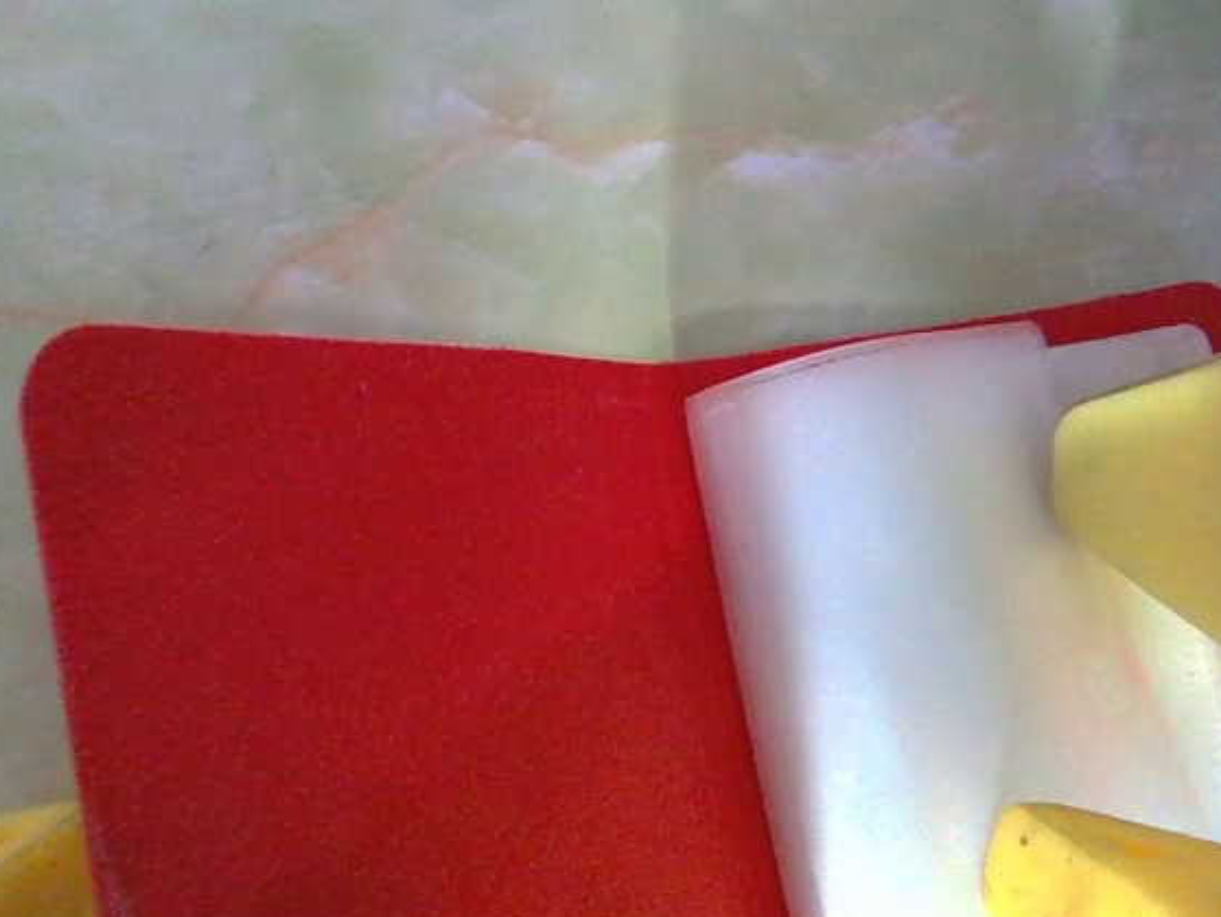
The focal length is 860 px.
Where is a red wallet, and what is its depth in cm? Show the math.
Position in the image: (394, 657)
Endpoints: (61, 687), (737, 699)
Span in pixels = sqrt((737 - 61)^2 + (699 - 687)^2) = 676 px
Physical span ≈ 7.9 cm
Depth = focal length * physical span / span in pixels = 860 * 7.9 / 676 = 10.1 cm
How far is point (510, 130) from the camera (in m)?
0.113
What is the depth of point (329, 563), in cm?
10.1
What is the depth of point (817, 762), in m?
0.105
